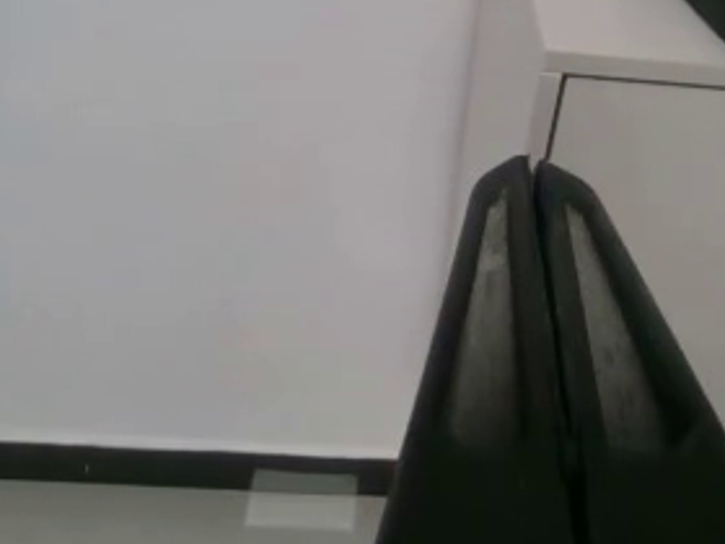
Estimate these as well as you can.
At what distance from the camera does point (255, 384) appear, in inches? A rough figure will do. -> Looks like 30 inches.
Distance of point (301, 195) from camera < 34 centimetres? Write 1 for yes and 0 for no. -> 0
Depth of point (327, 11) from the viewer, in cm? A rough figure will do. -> Roughly 52 centimetres from the viewpoint.
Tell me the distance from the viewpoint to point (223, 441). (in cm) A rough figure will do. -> Around 82 centimetres.
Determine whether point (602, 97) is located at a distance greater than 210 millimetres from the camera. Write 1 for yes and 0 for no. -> 1
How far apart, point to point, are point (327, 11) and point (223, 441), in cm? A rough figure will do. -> I get 45 centimetres.
